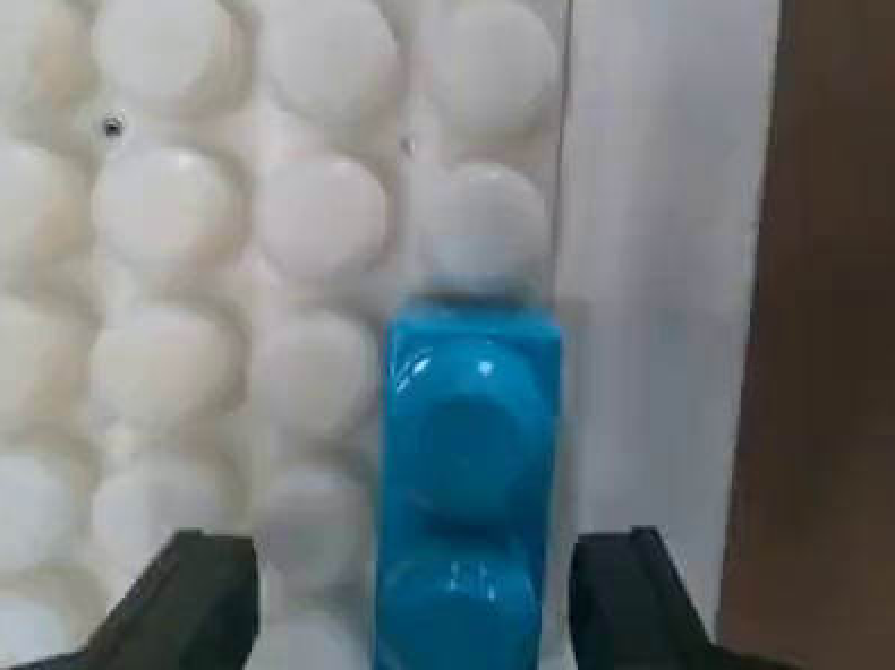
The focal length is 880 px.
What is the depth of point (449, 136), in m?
0.173
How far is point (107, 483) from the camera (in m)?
0.178
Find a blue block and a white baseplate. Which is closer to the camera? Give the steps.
Blue block: pixel (463, 501), depth: about 13.8 cm
White baseplate: pixel (87, 136), depth: about 17.7 cm
Comparison: 13.8 < 17.7
Closer to the camera: blue block
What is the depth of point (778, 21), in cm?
19.2
